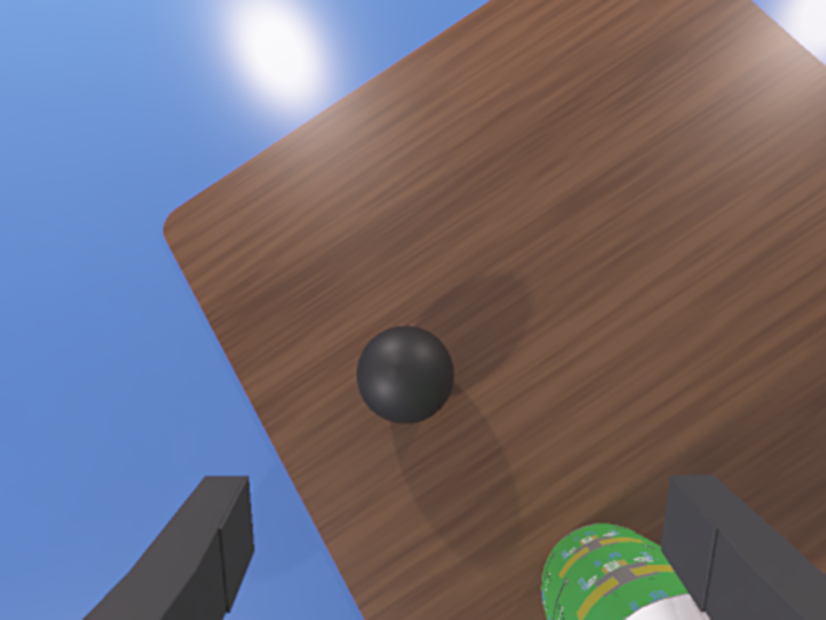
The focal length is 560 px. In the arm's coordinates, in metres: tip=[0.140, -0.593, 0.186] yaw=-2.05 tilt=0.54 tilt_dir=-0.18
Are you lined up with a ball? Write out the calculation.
Ball: pixel (405, 375)
Going straight down, the gripper lands at: (486, 482)
Gap right in the picture ≈ -0.029 m
Gap up in the picture ≈ 0.042 m
Picture right, in the arm's axes = (cos(yaw), sin(yaw)) = (cos(-2.05), sin(-2.05)) = (-0.461, -0.887)
Picture up, in the arm's axes = (-sin(yaw), cos(yaw)) = (0.887, -0.461)
Move = gap right * picture right + gap up * picture up = -0.029 * (-0.461, -0.887) + 0.042 * (0.887, -0.461) = (0.051, 0.006) m
New position = tip + move = (0.140, -0.593) + (0.051, 0.006) = (0.191, -0.587) m
Length of the move = sqrt(0.051^2 + 0.006^2) = 0.051 m
Lined up (within 0.02 m)? 0.051 >= 0.02, so no
